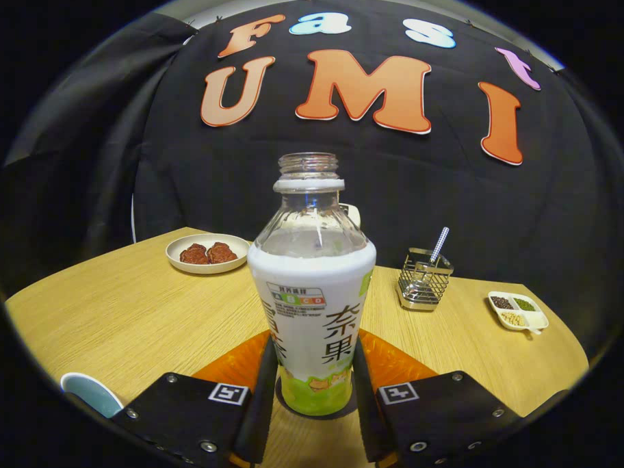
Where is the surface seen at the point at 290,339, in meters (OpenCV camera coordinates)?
(-0.010, 0.055, 0.092)

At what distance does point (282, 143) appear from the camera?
53.4 centimetres

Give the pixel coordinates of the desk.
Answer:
(126, 320)

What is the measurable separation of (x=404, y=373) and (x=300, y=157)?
12.1 centimetres

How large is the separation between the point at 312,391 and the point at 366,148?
1.688ft

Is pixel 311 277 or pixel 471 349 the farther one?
pixel 471 349

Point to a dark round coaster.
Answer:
(316, 414)

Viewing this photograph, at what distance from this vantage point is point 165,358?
169 mm

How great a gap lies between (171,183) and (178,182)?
1.73 inches

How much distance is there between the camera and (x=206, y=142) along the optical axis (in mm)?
615

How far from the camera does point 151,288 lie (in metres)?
0.30

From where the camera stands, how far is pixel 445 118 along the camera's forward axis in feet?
1.29

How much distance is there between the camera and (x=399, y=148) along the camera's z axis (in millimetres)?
450

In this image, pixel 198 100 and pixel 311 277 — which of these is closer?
pixel 311 277

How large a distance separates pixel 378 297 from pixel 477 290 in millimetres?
250

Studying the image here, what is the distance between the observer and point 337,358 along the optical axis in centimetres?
9.7

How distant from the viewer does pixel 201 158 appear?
0.64 m

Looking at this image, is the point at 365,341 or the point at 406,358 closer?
the point at 406,358

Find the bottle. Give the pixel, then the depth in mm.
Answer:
[310,286], 77 mm

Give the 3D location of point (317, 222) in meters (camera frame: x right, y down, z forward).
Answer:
(0.002, -0.005, 0.087)
